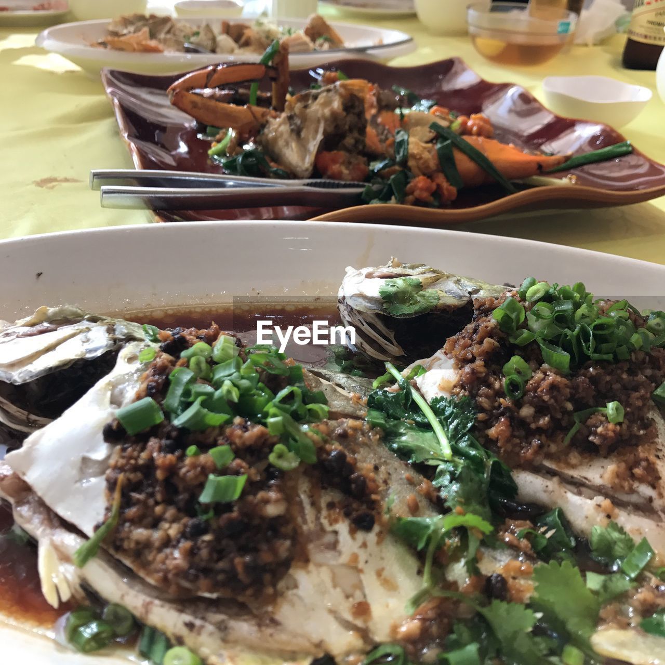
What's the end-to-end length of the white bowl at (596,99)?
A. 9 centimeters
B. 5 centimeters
A.
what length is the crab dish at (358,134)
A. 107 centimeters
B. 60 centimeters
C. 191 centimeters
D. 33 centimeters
D.
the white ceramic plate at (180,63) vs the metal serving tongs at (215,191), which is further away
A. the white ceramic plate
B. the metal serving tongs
A.
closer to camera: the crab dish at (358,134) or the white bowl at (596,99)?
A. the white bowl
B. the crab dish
B.
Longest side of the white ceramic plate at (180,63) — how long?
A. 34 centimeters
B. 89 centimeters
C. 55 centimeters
A.
